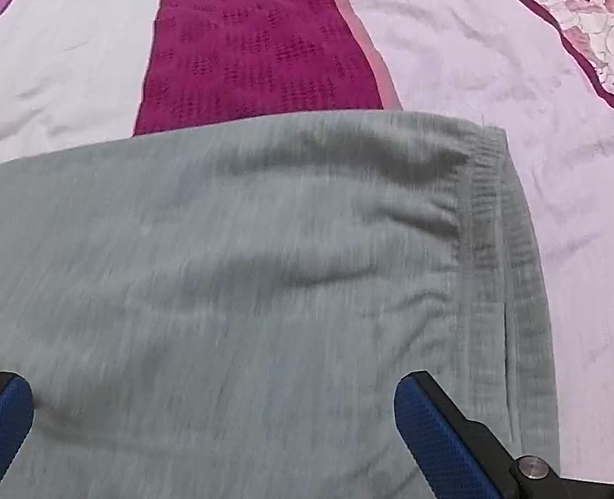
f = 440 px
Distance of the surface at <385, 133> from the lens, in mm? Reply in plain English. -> From the lens, the surface at <385, 133> is about 223 mm away.
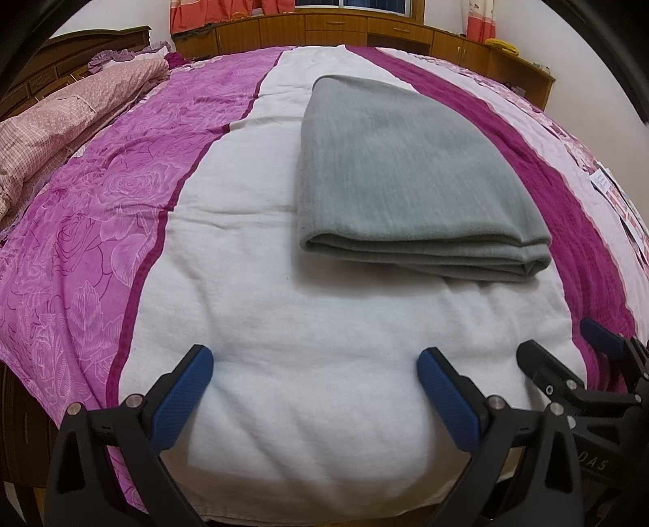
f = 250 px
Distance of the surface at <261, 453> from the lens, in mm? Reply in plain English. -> From the lens, the surface at <261, 453> is about 75 mm away.
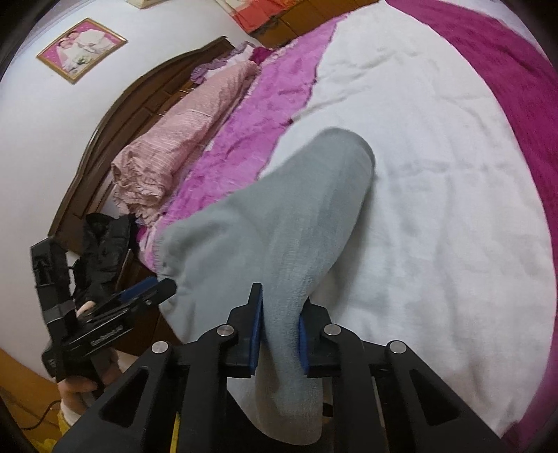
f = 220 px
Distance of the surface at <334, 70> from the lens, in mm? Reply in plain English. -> From the lens, the surface at <334, 70> is about 314 mm away.
